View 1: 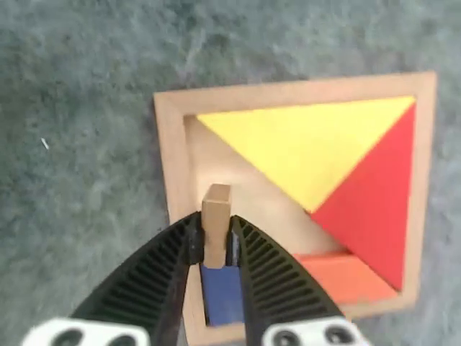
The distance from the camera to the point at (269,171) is 139 millimetres.
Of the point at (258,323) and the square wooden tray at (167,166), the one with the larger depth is the square wooden tray at (167,166).
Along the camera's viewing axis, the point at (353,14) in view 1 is 137 millimetres out.
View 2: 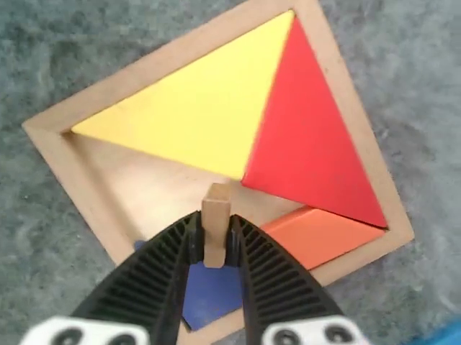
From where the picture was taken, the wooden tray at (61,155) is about 124 millimetres away.
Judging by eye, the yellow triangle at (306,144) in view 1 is 139 millimetres from the camera.
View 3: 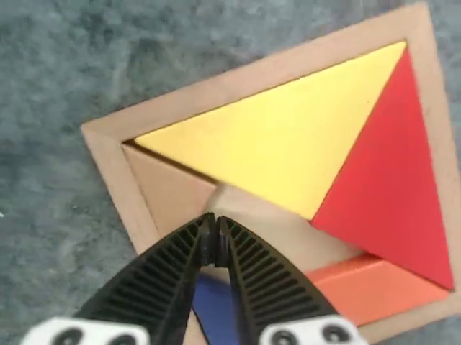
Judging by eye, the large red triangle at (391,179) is 118 millimetres from the camera.
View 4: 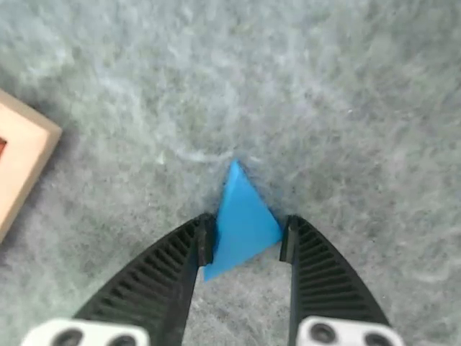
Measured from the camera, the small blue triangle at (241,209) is 109 millimetres away.
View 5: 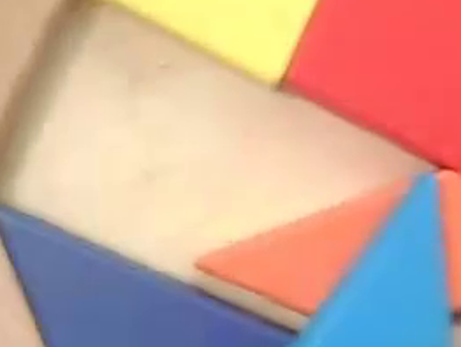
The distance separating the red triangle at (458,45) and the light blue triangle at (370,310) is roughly 49 millimetres.
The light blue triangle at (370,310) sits 131 millimetres from the camera.
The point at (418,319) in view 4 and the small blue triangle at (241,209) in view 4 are 92 millimetres apart.
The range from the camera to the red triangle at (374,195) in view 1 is 150 millimetres.
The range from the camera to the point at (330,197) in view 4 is 116 millimetres.
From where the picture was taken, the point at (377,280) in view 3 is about 127 millimetres away.
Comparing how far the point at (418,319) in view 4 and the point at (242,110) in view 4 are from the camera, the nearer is the point at (242,110) in view 4.
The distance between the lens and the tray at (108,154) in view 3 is 110 millimetres.
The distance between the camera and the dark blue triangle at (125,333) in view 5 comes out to 136 millimetres.
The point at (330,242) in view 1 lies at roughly 160 millimetres from the camera.
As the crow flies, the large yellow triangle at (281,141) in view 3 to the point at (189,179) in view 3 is 35 millimetres.
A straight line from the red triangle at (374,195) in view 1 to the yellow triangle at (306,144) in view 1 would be 42 millimetres long.
